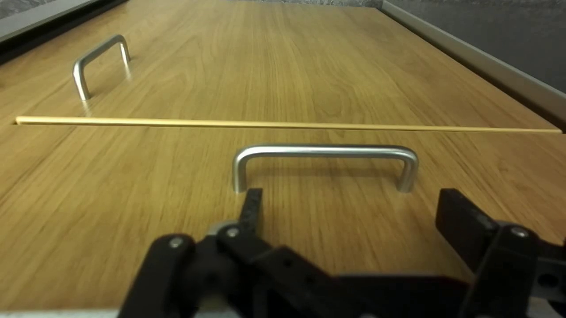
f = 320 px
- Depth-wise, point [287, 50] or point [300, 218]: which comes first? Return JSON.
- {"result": "point [300, 218]"}
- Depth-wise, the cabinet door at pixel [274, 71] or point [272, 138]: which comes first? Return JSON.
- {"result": "point [272, 138]"}
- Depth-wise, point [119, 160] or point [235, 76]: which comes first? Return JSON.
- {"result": "point [119, 160]"}
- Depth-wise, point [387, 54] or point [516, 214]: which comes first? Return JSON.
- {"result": "point [516, 214]"}
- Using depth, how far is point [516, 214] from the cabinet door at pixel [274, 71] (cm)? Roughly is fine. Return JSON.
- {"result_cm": 28}
